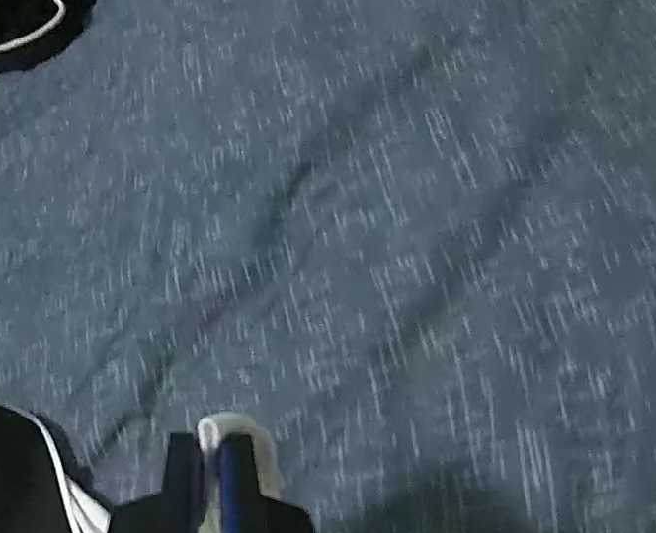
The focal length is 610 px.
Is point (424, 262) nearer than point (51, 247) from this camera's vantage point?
Yes

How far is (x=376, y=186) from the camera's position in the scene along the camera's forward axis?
0.269 m

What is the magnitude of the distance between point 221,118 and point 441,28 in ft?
0.438

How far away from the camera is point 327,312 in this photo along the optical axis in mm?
246

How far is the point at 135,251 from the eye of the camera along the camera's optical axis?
0.302 metres

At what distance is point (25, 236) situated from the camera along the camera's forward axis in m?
0.346

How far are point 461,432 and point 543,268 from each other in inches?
2.73

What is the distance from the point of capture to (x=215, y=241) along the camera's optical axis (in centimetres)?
28.3

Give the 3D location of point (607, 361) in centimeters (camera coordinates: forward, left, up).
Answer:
(19.7, -10.0, -3.2)

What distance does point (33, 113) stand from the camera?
0.426 metres

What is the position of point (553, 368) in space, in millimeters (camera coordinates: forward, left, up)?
(204, -82, -35)

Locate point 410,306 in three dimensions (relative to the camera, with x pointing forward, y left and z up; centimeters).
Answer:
(23.5, -3.2, -1.5)

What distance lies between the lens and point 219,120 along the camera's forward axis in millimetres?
332

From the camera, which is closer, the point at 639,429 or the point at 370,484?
the point at 639,429

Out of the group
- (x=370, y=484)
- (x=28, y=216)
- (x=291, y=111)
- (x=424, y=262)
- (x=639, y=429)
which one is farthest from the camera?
(x=28, y=216)

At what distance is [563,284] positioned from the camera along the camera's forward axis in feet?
0.712

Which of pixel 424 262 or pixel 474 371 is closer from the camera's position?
pixel 474 371

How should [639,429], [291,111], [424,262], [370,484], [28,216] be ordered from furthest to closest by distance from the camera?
[28,216] > [291,111] > [424,262] > [370,484] > [639,429]

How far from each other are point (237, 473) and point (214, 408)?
137 millimetres

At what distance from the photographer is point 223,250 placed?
0.279 meters

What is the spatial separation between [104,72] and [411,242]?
286 millimetres

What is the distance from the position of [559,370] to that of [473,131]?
0.378 ft

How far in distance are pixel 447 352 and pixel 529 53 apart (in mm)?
157
